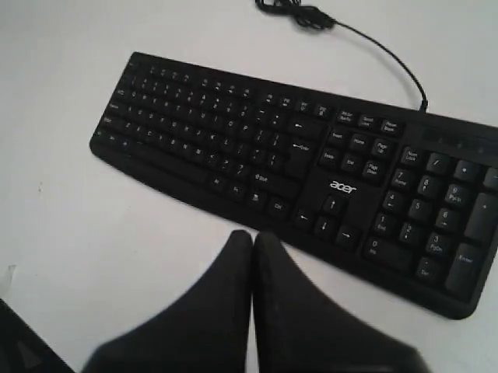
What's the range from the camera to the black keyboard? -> 28.8 centimeters.
